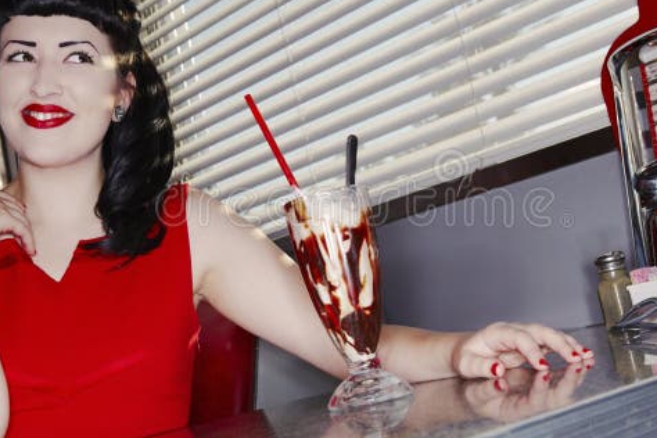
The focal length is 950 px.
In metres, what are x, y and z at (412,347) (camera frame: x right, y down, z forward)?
(0.10, 0.16, 1.16)

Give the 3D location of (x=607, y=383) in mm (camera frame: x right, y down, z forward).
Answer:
(196, 115, 663)

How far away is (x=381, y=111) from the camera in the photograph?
2.02 metres

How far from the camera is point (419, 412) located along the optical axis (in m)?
0.75

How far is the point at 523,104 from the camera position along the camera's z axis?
1.74 m

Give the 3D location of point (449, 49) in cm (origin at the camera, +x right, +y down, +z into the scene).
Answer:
(24, -34, 186)

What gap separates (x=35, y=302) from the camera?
4.70 ft

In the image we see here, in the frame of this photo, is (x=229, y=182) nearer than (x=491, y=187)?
No

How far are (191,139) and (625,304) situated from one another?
1.61 meters

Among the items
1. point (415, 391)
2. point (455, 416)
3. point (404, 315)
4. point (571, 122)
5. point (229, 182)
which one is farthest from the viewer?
point (229, 182)

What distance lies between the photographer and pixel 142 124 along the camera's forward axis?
1647 millimetres

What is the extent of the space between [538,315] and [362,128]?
607 mm

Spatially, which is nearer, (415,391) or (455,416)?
(455,416)

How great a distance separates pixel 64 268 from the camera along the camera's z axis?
1502 millimetres

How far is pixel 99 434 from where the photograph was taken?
4.59 ft

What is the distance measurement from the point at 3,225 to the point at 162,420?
14.9 inches

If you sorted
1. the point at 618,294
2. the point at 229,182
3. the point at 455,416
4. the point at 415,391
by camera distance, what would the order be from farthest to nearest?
the point at 229,182 → the point at 618,294 → the point at 415,391 → the point at 455,416

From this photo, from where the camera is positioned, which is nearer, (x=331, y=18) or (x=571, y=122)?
(x=571, y=122)

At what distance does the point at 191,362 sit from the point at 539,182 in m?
0.69

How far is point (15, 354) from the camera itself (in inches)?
55.1

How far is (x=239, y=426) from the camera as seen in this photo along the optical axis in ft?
3.43

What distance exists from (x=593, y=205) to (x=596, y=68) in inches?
9.3

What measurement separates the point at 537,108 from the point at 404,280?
1.64 ft
